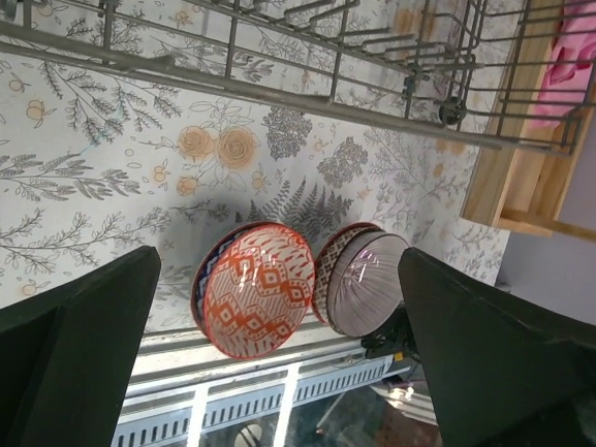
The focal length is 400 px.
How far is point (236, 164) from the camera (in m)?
0.380
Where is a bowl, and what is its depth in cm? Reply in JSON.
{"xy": [258, 294], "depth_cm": 38.9}
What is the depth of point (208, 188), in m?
0.369
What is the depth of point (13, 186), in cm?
28.2
